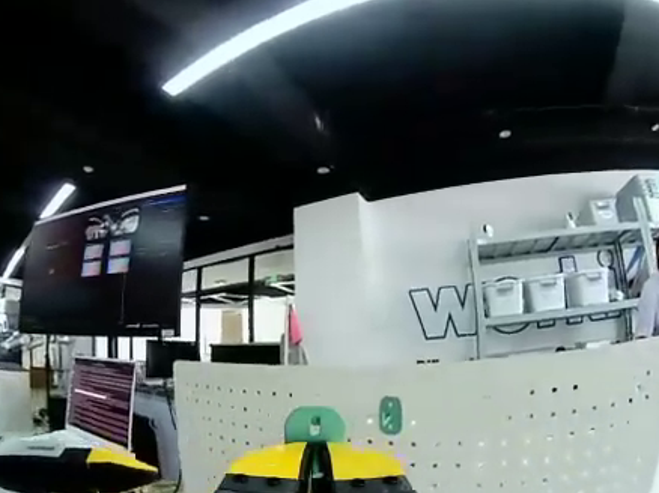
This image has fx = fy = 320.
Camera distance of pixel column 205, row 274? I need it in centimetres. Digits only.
474.4
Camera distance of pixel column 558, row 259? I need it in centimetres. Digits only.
233.4
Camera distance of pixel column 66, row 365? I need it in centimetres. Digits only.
308.3
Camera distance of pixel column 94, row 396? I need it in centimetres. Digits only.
61.5
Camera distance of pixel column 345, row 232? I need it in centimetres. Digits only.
303.8
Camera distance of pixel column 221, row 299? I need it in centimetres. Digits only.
447.3
